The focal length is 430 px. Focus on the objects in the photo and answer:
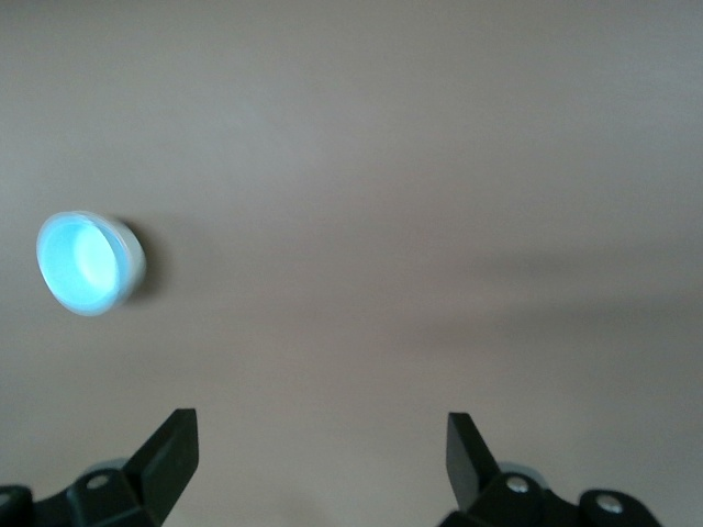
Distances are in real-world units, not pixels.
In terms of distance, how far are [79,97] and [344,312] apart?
0.445m

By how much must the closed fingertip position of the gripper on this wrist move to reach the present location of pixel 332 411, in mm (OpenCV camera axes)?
(-20, 144, 428)

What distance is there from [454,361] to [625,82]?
379 millimetres

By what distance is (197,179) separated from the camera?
55.1 cm

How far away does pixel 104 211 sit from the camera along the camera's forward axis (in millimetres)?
577

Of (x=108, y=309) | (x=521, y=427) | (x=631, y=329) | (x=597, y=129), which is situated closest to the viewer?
(x=597, y=129)

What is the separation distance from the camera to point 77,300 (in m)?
0.562

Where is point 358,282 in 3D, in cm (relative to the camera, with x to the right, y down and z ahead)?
(0.6, 2.3, 54.9)

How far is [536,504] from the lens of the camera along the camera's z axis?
0.319 feet

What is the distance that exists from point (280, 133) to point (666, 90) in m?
0.438

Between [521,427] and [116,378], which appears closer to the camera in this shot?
[521,427]

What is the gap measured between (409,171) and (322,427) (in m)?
0.370

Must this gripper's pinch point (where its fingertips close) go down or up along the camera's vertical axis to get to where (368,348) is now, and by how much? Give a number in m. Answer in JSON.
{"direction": "down", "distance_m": 0.051}

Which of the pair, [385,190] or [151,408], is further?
[151,408]

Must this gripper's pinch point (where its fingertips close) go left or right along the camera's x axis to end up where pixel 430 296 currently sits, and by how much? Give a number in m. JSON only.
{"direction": "right", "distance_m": 0.107}

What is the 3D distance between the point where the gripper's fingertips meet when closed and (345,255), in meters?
0.388

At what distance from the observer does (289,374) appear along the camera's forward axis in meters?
0.589

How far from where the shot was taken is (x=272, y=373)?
0.592 m

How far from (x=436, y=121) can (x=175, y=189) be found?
345mm

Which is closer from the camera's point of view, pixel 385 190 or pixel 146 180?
pixel 385 190

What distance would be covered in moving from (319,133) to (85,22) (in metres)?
0.327

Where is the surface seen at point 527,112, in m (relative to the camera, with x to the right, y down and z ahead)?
(0.199, -0.175, 0.484)

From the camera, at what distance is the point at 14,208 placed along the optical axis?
23.29 inches

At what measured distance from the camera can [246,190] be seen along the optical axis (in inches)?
21.48

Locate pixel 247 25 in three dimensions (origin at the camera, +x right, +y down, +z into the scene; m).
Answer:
(-0.128, -0.287, 0.505)

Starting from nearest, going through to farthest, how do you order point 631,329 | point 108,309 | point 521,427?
point 631,329, point 521,427, point 108,309

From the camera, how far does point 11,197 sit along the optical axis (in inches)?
23.18
